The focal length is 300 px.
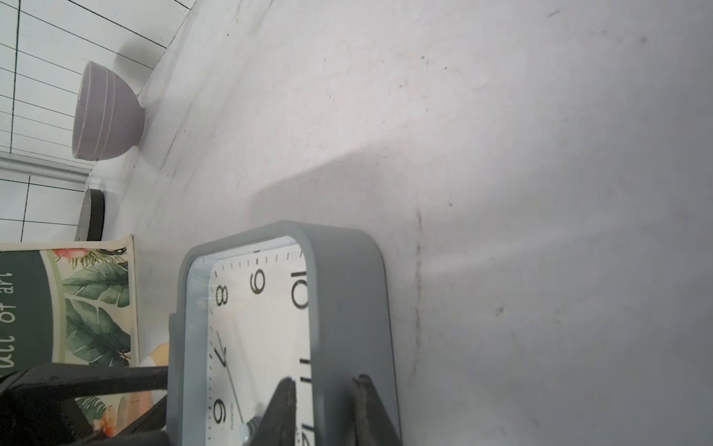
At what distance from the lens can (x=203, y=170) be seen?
246mm

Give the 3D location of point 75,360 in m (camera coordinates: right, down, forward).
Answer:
(-0.261, 0.120, 0.256)

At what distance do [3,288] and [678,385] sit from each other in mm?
422

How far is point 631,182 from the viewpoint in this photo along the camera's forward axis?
86 millimetres

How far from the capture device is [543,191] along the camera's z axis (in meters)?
0.097

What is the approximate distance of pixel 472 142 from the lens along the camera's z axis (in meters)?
0.111

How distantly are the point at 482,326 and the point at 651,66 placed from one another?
0.080 metres

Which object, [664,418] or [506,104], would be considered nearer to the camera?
[664,418]

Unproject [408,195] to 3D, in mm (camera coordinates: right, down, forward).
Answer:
(20, -10, 124)

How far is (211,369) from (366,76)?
15.2 cm

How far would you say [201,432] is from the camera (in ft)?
0.453

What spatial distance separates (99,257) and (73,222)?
0.523 m

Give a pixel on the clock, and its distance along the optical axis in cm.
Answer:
(260, 306), 12.7 cm

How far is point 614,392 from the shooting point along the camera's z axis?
84 millimetres

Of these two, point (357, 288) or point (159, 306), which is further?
point (159, 306)

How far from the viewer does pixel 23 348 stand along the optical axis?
0.231 m

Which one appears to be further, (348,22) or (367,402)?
(348,22)

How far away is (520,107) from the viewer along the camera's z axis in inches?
4.06
